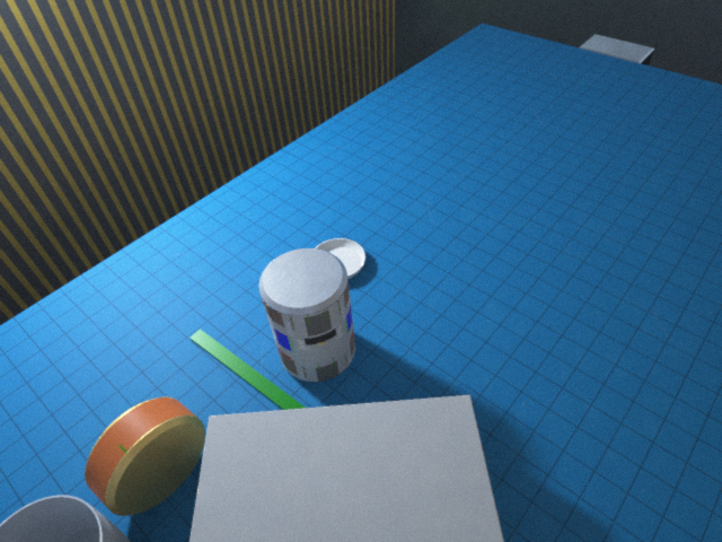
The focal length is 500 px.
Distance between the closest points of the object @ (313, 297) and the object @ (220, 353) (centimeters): 1.6 cm
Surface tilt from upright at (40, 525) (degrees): 2°
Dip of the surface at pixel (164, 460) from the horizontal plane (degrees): 90°
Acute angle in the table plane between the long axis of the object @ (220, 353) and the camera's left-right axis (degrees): 38°
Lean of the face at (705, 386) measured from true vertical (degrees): 90°
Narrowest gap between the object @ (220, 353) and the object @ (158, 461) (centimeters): 6.6 cm
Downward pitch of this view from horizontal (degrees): 47°
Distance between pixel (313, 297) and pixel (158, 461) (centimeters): 16.6 cm
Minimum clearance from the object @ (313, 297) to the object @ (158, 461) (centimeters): 8.8 cm
